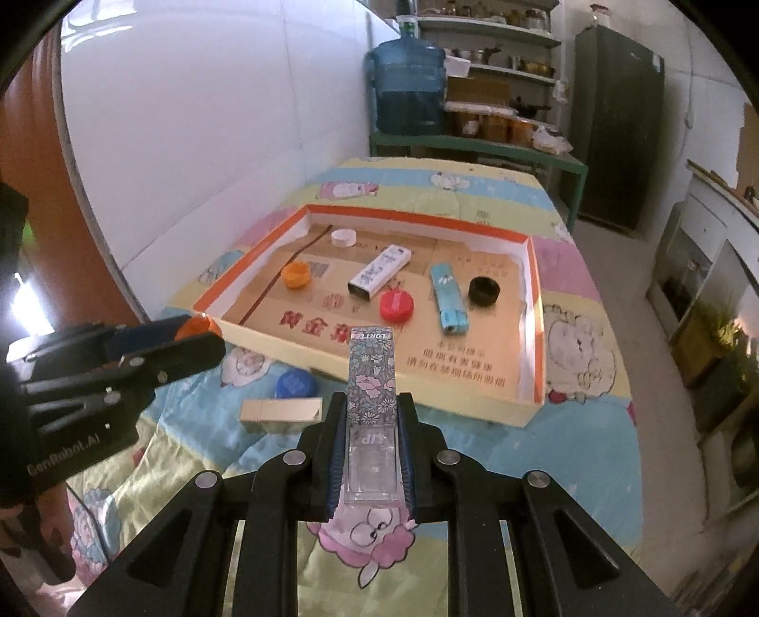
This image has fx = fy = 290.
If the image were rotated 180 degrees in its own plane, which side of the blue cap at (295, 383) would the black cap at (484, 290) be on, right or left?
left

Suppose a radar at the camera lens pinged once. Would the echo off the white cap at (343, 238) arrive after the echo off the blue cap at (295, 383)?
yes

